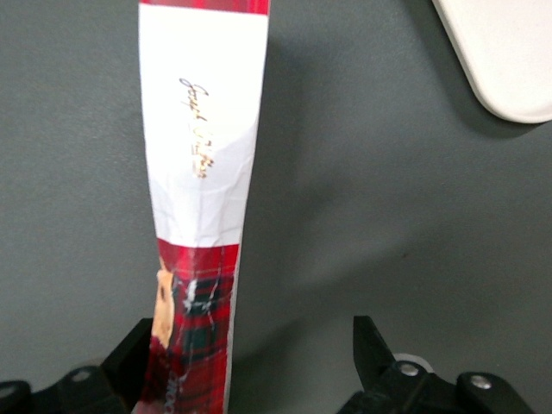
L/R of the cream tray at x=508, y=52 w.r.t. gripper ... Right.
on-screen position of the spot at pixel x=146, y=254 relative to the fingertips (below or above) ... Above.
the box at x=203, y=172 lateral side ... Left.
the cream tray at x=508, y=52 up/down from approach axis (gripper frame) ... 5 in up.
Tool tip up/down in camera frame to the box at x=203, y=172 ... Up.
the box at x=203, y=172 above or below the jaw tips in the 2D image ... Above.
